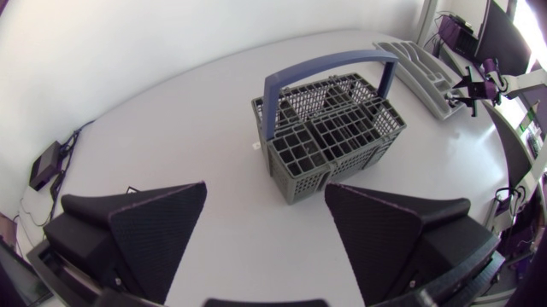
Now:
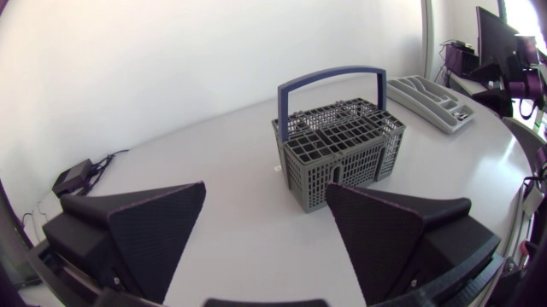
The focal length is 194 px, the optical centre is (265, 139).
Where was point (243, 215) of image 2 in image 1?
[223, 206]
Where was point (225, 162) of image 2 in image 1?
[197, 136]
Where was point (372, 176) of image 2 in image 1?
[360, 167]
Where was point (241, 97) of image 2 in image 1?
[213, 48]
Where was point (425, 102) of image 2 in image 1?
[418, 76]
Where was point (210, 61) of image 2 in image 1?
[176, 11]
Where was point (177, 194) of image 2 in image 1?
on the gripper
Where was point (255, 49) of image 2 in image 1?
out of view
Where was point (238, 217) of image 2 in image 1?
[218, 209]
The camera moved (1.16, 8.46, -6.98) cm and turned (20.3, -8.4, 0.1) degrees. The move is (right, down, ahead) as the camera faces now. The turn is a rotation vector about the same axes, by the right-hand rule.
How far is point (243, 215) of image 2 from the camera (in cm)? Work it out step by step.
Same point in image 1: (223, 206)
Lens distortion: small
Corrected for the turn = (223, 206) rotated by (-20.3, 8.4, -0.1) degrees = (247, 295)
Disparity in y = 295 - 215 = 80 px
Pixels from centre = 295 - 139 = 156 px
Depth = (focal length · move down - pixels from centre · move ahead) / disparity = (194 · 8.46 - 156 · (-6.98)) / 80 = (1641.24 - (-1088.88)) / 80 = 2730.12 / 80 = 34.1 cm
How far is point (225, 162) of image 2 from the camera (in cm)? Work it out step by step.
Same point in image 1: (197, 136)
Lens distortion: small
Corrected for the turn = (197, 136) rotated by (-20.3, 8.4, -0.1) degrees = (225, 206)
Disparity in y = 206 - 162 = 44 px
Pixels from centre = 206 - 139 = 67 px
Depth = (focal length · move down - pixels from centre · move ahead) / disparity = (194 · 8.46 - 67 · (-6.98)) / 44 = (1641.24 - (-467.66)) / 44 = 2108.9 / 44 = 47.9 cm
